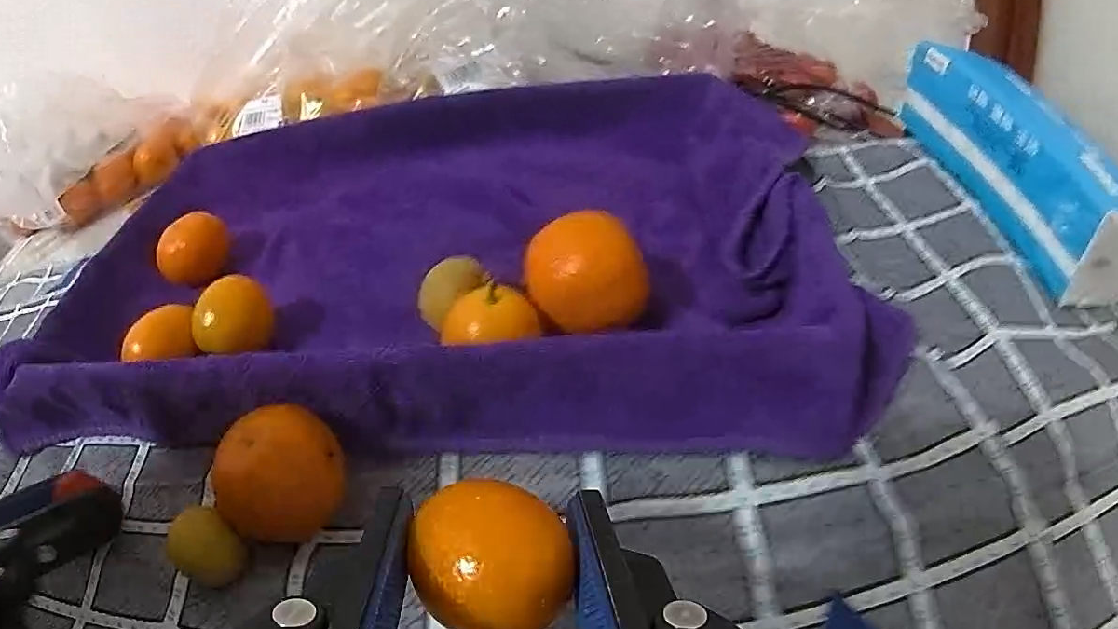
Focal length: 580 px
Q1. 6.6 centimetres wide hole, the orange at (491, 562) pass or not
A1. yes

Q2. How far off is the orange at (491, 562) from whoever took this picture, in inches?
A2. 3.8 inches

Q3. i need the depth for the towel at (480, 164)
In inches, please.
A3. 11.5 inches

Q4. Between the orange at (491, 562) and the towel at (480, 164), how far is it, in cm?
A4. 24.1 centimetres

